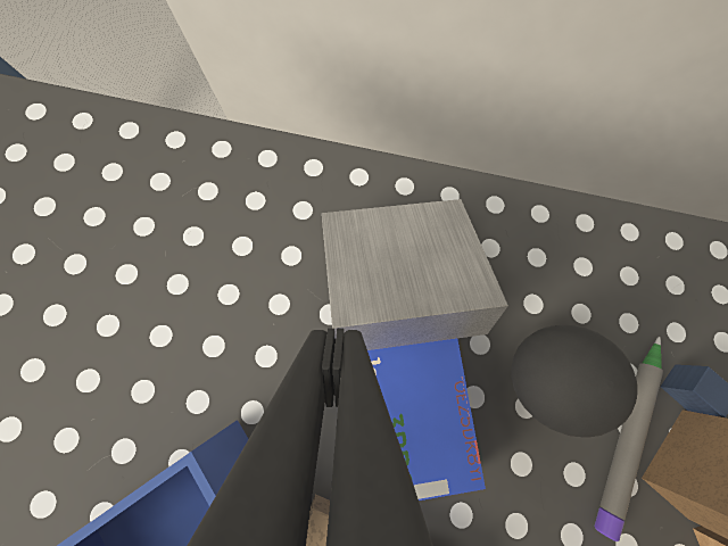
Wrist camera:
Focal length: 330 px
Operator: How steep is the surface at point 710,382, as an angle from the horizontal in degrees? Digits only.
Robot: 0
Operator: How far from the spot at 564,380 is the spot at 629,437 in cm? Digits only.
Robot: 10
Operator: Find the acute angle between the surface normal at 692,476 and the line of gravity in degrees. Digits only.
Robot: 90
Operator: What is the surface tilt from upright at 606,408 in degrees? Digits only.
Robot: 67
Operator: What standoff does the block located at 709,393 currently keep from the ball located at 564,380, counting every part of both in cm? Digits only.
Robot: 6
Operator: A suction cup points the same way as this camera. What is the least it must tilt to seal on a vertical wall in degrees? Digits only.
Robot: 77
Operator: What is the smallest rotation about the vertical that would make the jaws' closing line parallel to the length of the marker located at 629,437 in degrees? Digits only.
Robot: 64
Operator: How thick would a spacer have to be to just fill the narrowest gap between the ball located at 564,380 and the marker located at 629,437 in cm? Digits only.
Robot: 4
